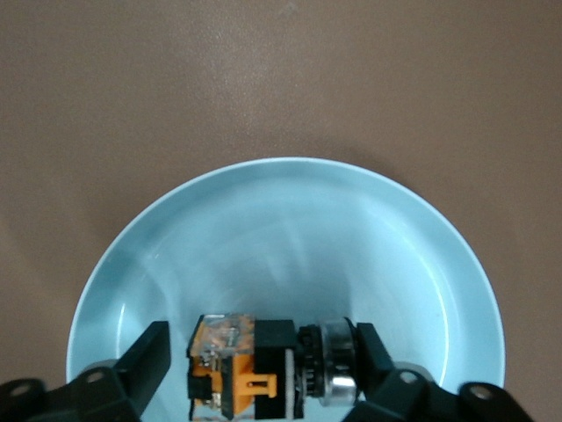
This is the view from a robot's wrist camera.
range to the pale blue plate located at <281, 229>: 156 millimeters.
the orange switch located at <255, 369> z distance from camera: 131 millimeters.
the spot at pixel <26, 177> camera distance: 151 millimeters.
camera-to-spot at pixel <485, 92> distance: 159 millimeters.
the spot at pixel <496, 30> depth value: 156 millimeters.
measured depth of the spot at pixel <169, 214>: 145 millimeters.
